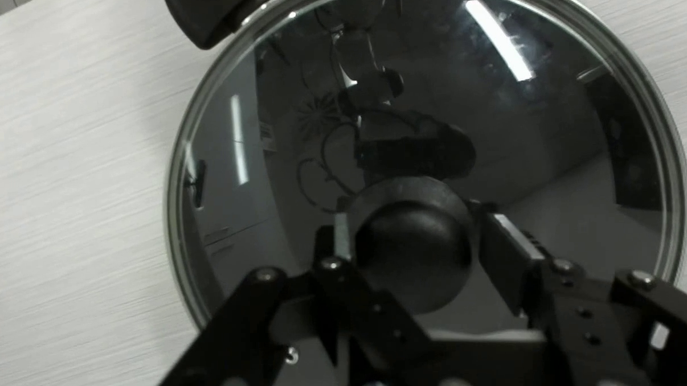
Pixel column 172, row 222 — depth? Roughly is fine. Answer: About 9 in
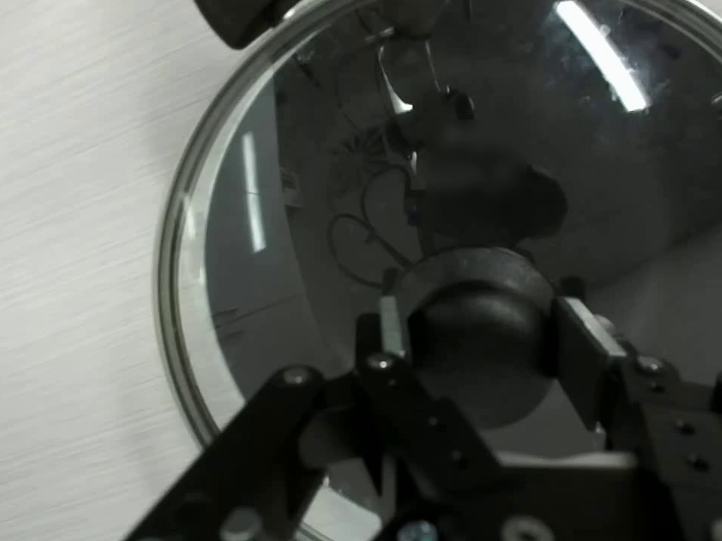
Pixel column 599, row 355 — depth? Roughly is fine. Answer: About 5 in
